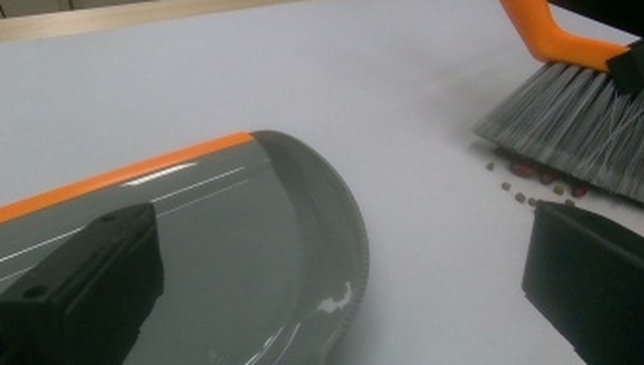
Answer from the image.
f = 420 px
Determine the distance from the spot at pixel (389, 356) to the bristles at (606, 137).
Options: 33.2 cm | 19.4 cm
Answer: 19.4 cm
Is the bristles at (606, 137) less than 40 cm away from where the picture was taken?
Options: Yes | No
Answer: Yes
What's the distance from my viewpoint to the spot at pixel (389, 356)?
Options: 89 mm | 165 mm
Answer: 165 mm
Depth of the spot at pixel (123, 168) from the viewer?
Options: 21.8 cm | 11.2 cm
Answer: 21.8 cm
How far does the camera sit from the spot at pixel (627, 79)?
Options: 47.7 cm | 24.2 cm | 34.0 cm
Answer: 24.2 cm
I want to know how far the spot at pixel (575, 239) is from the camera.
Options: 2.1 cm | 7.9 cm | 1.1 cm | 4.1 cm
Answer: 7.9 cm
